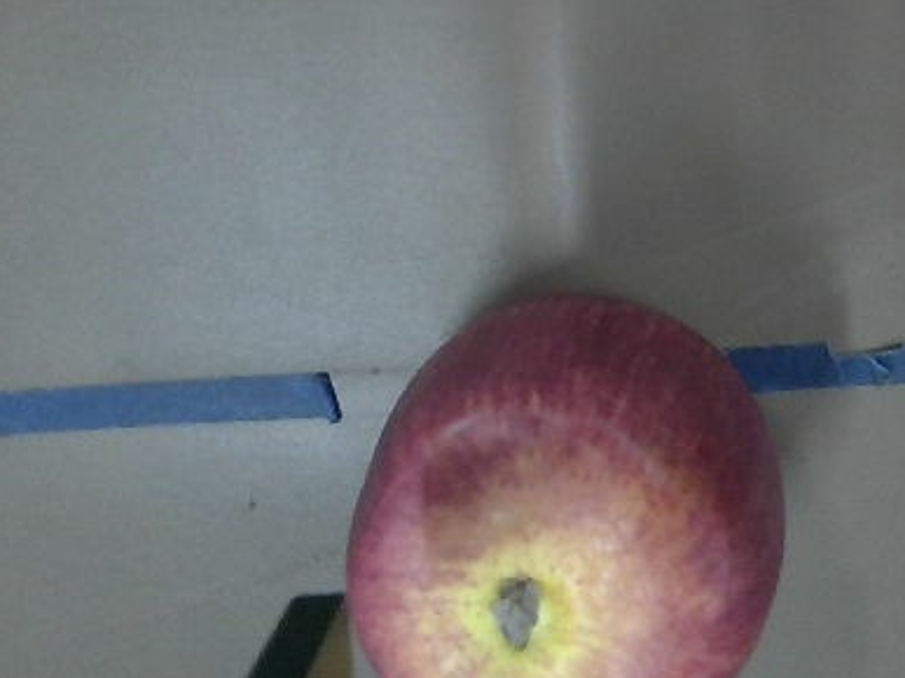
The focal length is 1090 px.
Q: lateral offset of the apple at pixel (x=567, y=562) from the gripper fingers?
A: Left by 16 mm
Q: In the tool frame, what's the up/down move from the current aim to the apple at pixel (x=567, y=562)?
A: Up by 7 mm
